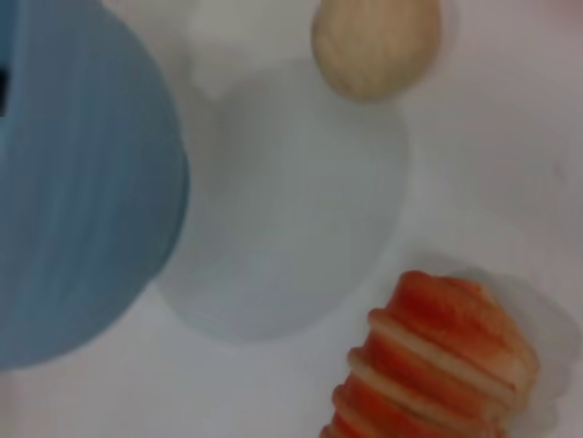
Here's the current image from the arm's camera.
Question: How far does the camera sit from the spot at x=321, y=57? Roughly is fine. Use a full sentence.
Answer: In this image, the depth of the spot at x=321, y=57 is roughly 0.25 m.

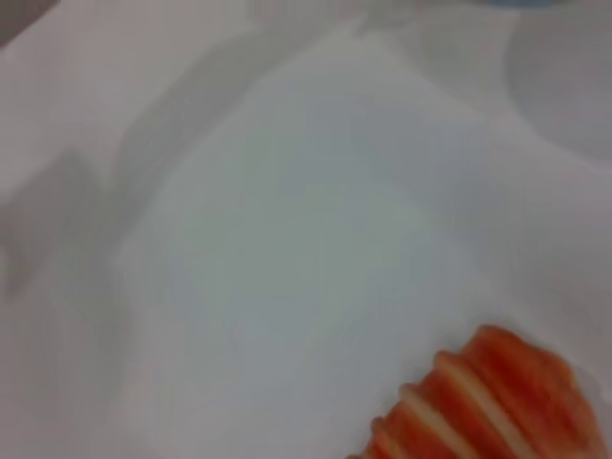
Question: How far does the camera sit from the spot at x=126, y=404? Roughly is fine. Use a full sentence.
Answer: In this image, the depth of the spot at x=126, y=404 is roughly 0.28 m.

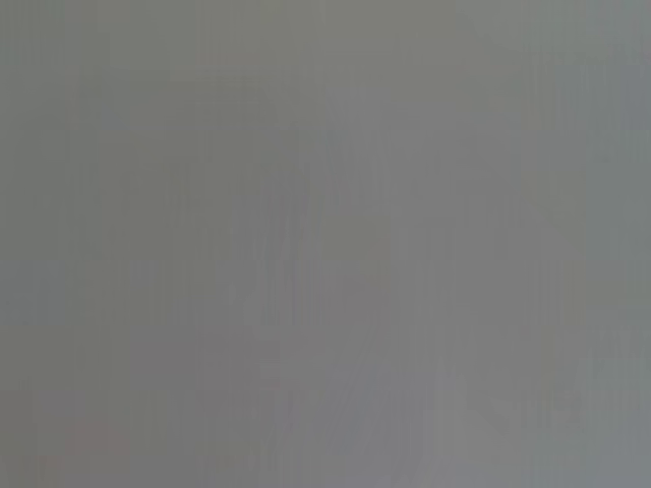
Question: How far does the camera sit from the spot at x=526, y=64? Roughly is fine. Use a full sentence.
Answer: In this image, the depth of the spot at x=526, y=64 is roughly 0.40 m.

